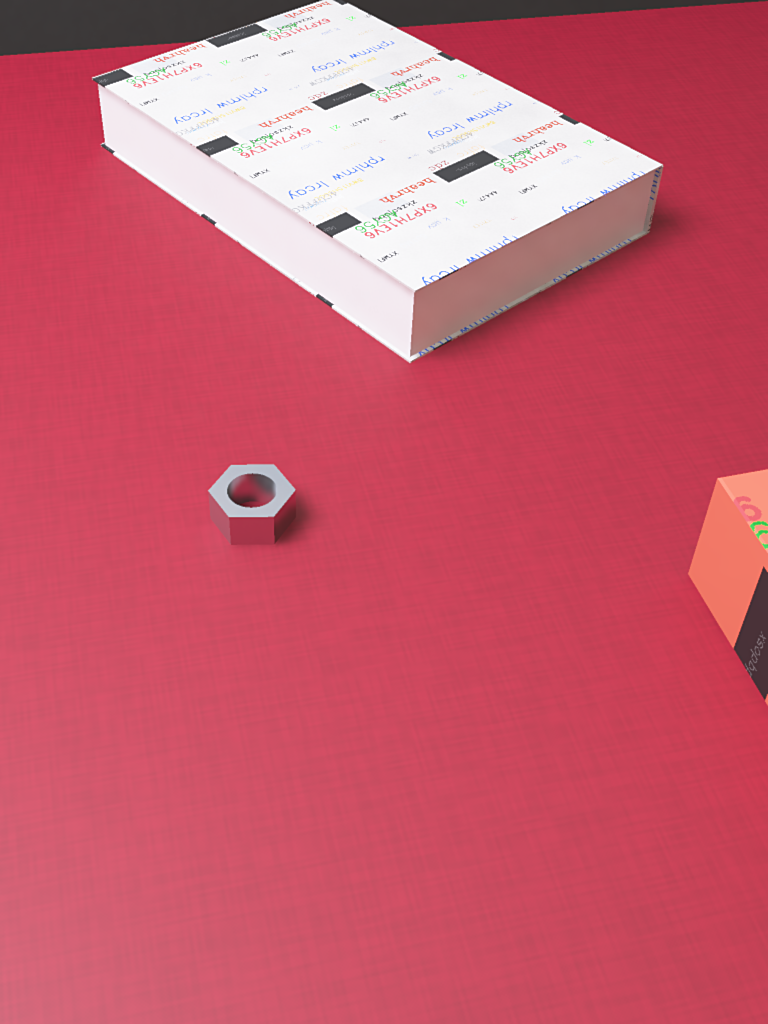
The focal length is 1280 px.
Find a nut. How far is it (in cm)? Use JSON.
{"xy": [251, 489], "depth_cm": 44.7}
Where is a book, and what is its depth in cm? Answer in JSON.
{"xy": [378, 169], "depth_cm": 54.8}
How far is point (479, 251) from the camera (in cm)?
50.6
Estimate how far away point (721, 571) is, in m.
0.410
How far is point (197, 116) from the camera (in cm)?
57.4
